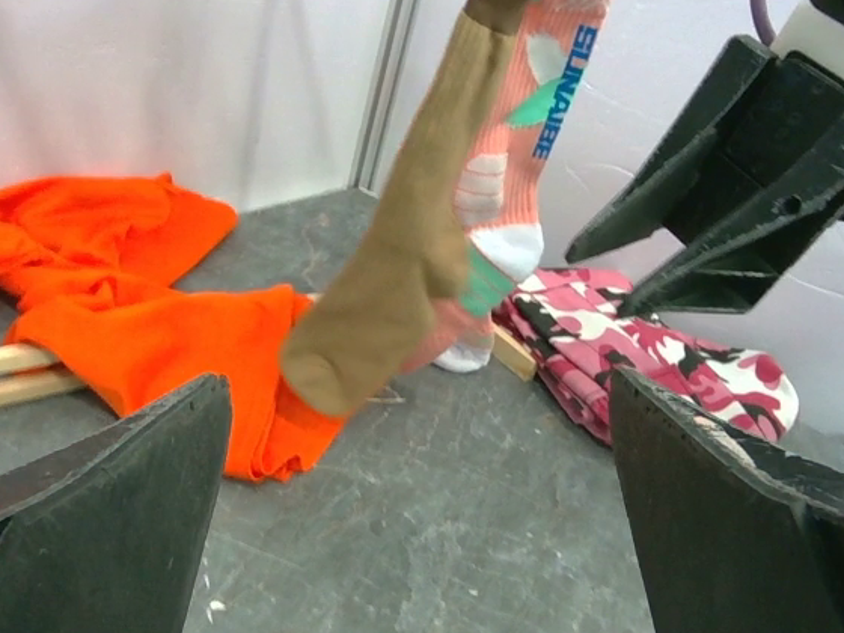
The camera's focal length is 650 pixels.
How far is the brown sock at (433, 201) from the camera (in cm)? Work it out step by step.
True span ≈ 27.2 cm
Endpoints: (323, 411), (510, 58)
Span in pixels = √((510 - 323)² + (411 - 58)²) = 399 px
Depth = focal length × true span / span in pixels = 650 × 27.2 / 399 = 44.3 cm
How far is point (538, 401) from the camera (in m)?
0.618
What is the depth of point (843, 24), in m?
0.266
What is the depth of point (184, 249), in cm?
65.0
